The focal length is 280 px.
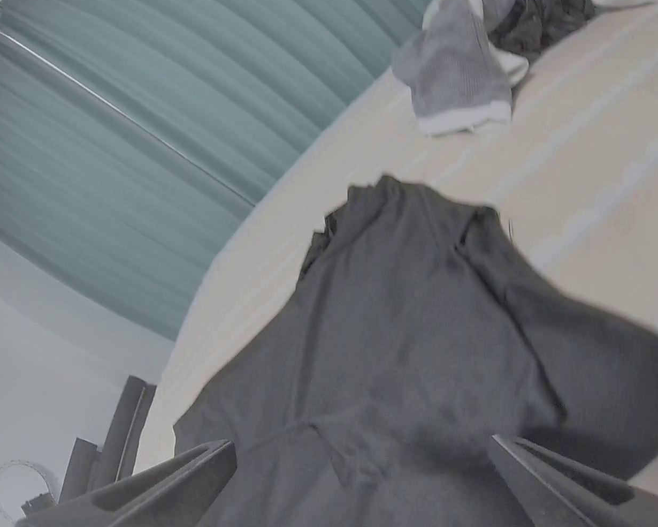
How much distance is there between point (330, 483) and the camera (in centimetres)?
14.1

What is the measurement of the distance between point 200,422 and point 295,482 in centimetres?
30.7

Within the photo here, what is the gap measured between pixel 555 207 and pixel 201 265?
2032 mm

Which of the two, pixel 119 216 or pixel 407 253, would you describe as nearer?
pixel 407 253

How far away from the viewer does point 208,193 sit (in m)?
1.60

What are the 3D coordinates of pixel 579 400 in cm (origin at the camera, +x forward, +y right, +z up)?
(7.7, 10.2, -5.2)

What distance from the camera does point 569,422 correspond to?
75mm

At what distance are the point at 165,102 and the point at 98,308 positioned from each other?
1815mm

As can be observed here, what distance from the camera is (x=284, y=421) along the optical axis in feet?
0.73

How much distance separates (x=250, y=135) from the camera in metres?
1.43

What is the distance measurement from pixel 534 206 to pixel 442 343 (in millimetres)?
117

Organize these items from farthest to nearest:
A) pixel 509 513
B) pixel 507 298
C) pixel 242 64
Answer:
1. pixel 242 64
2. pixel 507 298
3. pixel 509 513

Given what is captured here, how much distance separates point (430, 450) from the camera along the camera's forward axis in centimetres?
11.1

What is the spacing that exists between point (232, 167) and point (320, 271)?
1.43m

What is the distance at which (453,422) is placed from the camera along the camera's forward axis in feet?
0.36

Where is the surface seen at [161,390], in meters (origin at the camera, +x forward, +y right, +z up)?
(0.880, -0.634, -0.446)

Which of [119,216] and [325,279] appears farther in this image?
[119,216]

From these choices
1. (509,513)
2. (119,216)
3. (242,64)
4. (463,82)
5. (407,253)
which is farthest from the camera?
(119,216)

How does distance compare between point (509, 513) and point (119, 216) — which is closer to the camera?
point (509, 513)

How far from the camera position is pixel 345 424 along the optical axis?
16.3 centimetres

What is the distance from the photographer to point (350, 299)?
0.849 ft

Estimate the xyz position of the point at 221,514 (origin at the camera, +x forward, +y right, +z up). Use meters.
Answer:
(0.204, -0.117, -0.247)

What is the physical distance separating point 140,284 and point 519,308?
2.43 meters
